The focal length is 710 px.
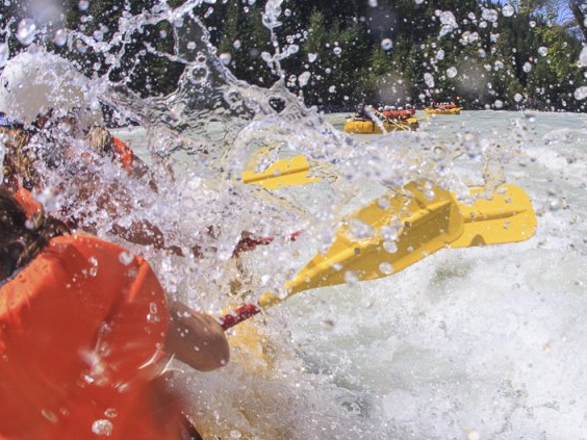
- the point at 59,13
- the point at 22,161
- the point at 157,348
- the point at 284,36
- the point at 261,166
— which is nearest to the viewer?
the point at 157,348

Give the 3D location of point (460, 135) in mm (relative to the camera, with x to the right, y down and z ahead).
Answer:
(1101, -555, 4559)

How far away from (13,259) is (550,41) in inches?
1100

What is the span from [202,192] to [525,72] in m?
51.1

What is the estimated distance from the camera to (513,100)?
157 ft

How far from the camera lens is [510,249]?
644 cm

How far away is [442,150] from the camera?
13.4ft

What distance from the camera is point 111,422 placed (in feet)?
5.30

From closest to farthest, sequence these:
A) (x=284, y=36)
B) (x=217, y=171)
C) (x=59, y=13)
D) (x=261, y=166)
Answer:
(x=217, y=171)
(x=261, y=166)
(x=59, y=13)
(x=284, y=36)

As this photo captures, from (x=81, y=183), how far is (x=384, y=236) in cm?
148

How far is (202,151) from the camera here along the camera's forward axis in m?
4.50

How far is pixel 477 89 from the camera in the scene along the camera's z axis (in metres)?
46.4

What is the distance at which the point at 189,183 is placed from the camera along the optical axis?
13.3 ft

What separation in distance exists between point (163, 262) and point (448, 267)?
123 inches

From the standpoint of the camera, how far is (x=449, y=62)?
52763 mm

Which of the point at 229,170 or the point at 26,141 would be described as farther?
the point at 229,170

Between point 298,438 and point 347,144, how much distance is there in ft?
5.41

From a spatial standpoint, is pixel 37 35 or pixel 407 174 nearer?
pixel 407 174

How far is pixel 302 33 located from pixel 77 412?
183 ft

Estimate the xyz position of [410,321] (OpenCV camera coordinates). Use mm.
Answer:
(885, 767, 5319)

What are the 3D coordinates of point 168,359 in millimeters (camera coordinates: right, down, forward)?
(-302, 339, 1807)

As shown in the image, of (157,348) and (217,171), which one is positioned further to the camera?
(217,171)

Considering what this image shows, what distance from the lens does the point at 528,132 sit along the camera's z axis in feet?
64.5
